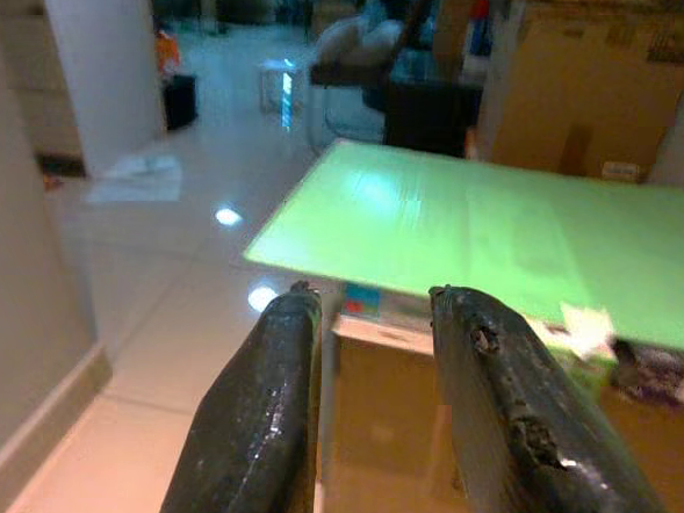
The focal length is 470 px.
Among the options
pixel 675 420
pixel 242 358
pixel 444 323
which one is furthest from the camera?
pixel 675 420

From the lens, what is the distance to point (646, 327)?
465 millimetres

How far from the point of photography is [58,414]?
88.5cm

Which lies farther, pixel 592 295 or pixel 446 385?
pixel 592 295

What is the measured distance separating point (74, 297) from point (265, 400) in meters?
0.98

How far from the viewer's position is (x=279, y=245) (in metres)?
0.54

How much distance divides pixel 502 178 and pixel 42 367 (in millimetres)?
905

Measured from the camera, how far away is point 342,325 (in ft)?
1.52

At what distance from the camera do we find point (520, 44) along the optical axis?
33.14 inches

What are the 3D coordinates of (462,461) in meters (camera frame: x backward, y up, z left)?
(-0.080, -0.036, -0.021)

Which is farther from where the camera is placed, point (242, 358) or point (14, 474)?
point (14, 474)

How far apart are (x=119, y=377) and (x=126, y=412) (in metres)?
0.10

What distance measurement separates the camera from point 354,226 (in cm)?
59.1

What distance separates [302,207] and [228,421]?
22.64 inches

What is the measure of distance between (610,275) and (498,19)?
33.37 inches

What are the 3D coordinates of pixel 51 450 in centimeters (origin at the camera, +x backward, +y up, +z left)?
(-87.7, -37.6, 56.1)

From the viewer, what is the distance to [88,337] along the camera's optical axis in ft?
3.12

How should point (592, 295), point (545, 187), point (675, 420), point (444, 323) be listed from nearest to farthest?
point (444, 323), point (675, 420), point (592, 295), point (545, 187)

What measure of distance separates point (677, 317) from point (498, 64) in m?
0.73

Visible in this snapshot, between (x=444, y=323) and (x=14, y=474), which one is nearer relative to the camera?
(x=444, y=323)

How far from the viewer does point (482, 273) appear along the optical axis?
522 millimetres

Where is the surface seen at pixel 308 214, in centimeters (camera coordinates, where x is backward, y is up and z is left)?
(-61.0, 5.5, 4.3)

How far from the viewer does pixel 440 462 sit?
0.55m
